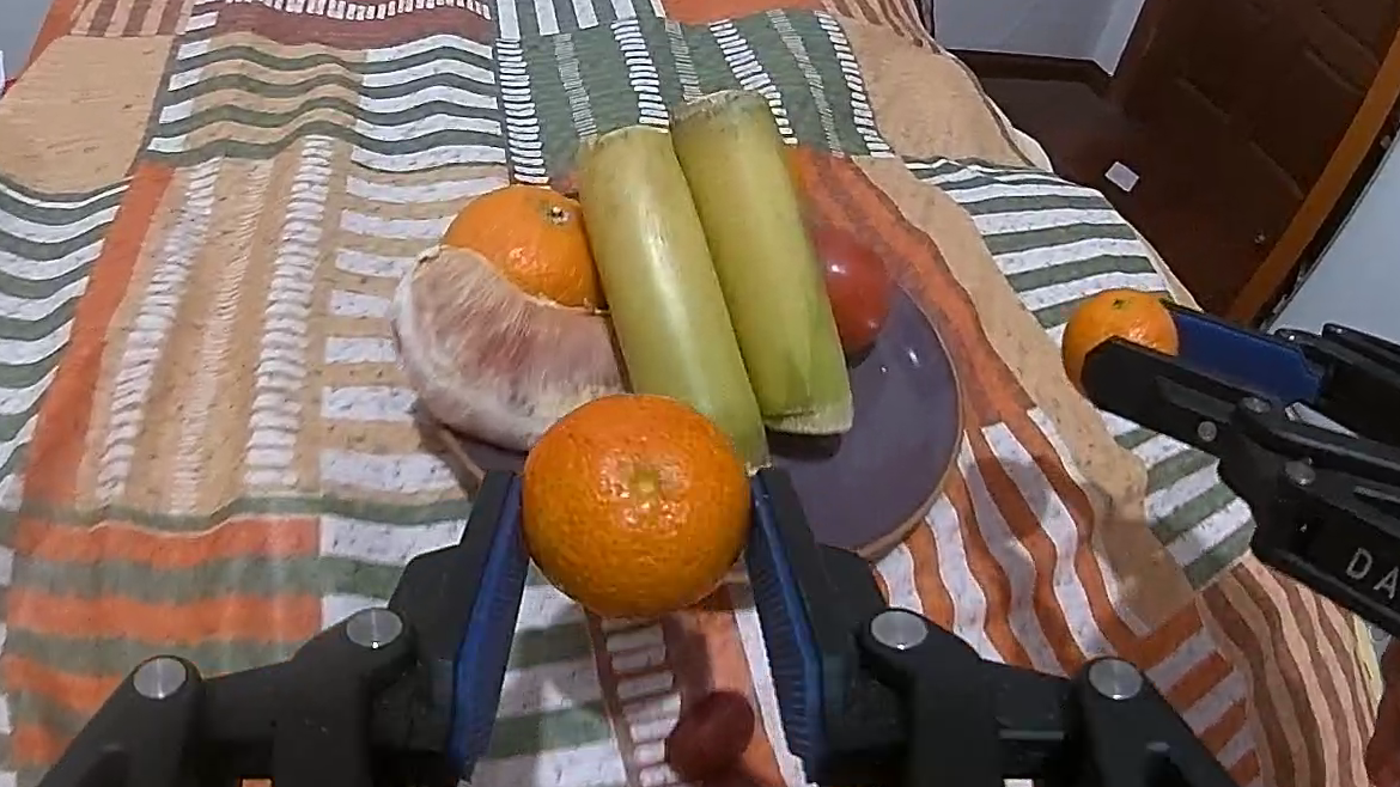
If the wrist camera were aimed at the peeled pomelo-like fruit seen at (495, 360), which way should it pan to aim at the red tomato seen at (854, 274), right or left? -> right
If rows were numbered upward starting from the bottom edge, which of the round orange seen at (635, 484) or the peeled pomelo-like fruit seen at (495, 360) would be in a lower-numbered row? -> the round orange
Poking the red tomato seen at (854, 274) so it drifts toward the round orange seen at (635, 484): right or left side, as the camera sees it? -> right
